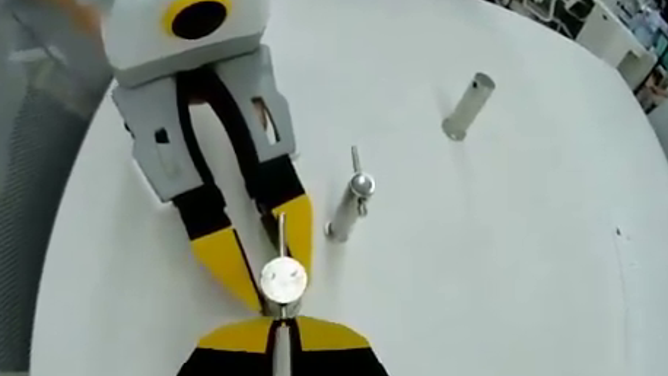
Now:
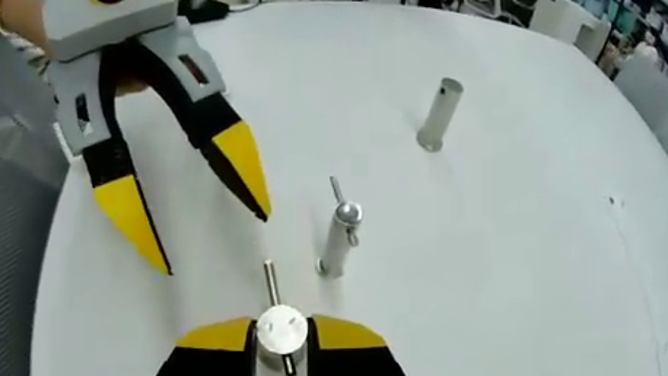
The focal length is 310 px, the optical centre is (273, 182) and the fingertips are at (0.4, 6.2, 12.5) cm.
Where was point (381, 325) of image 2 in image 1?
[368, 312]
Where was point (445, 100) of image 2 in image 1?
[476, 94]
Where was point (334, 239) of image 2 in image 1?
[345, 206]
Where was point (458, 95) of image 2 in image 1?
[489, 92]
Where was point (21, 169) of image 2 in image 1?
[52, 100]
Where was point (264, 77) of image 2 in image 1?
[305, 39]
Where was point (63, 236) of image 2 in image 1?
[87, 178]
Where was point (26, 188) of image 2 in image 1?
[56, 118]
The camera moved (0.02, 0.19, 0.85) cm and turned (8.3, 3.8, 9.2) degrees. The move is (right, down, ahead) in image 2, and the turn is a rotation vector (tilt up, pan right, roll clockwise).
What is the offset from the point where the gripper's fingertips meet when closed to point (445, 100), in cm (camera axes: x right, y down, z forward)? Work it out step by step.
Same point in image 1: (476, 94)
Lens distortion: too large to triangulate
Estimated depth ≈ 20.8 cm
Right of the camera ≈ 13.3 cm
Down from the camera ≈ -6.3 cm
From the fingertips = (right, down, depth) - fingertips = (13.3, -6.3, 20.8) - (0.4, 6.2, 12.5) = (12.9, -12.5, 8.3) cm
Would closing now pinch that exact spot? no
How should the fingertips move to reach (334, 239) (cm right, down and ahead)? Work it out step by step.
Same point in image 1: (345, 206)
Lens distortion: small
Corrected for the turn = (345, 206) rotated by (-8.3, -3.8, -9.2) degrees = (331, 241)
Parallax in x = 331 - 334 = -3 px, too small to triangulate
Estimated depth ≈ 14.8 cm
Right of the camera = (x - centre x) · depth / focal length = (334 - 273) · 14.8 / 310 = 2.9 cm
Down from the camera = (y - centre y) · depth / focal length = (239 - 182) · 14.8 / 310 = 2.7 cm
From the fingertips = (right, down, depth) - fingertips = (2.9, 2.7, 14.8) - (0.4, 6.2, 12.5) = (2.5, -3.5, 2.3) cm
Would closing now pinch that exact spot? no
